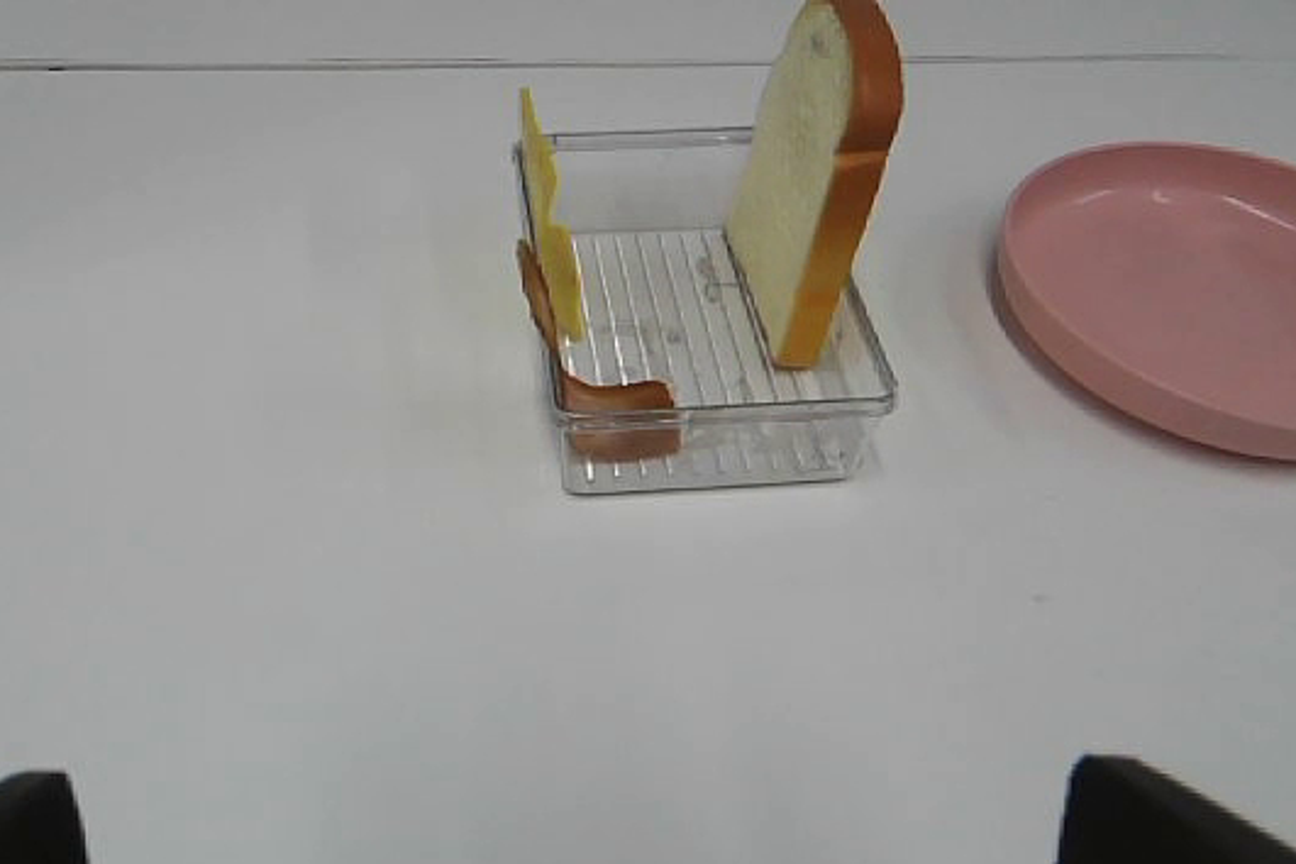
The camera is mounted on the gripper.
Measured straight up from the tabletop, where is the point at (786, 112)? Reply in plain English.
Relative to the tabletop, the height of the point at (786, 112) is 86 mm.
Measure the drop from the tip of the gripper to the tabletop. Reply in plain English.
The fingertips are 243 mm off the tabletop.
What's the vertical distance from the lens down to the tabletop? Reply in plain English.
The lens's height over the tabletop is 355 mm.
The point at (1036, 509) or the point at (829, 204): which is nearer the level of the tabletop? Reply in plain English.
Of the point at (1036, 509) and the point at (829, 204), the point at (1036, 509) is lower.
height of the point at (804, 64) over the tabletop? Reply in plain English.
Relative to the tabletop, the height of the point at (804, 64) is 108 mm.
